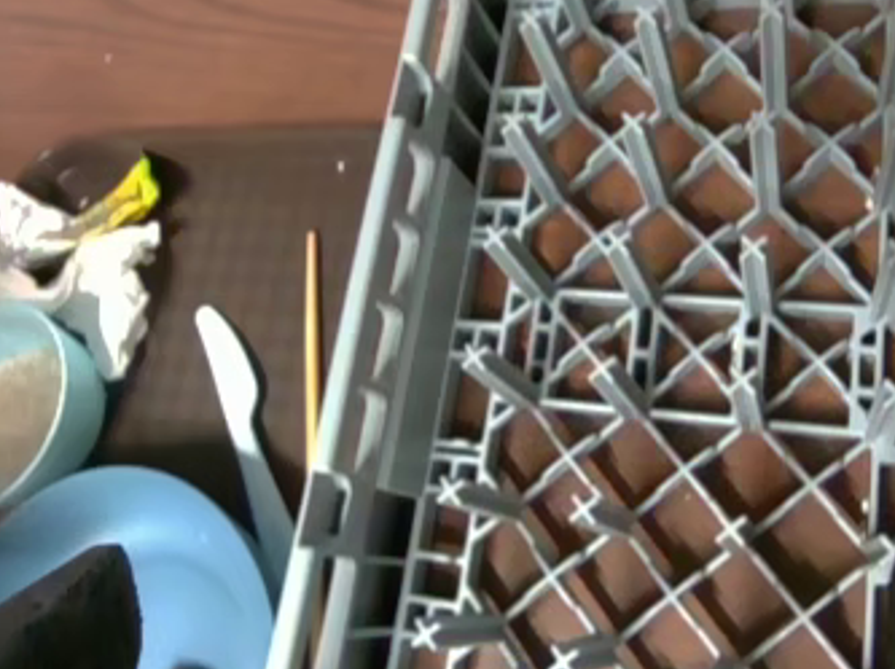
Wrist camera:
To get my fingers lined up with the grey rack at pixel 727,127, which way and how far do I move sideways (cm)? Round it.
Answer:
right 10
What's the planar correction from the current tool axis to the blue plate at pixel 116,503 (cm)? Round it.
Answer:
left 21; down 21
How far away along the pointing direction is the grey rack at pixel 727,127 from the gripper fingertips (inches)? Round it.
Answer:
14
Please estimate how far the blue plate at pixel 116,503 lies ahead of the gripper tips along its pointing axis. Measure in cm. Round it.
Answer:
29
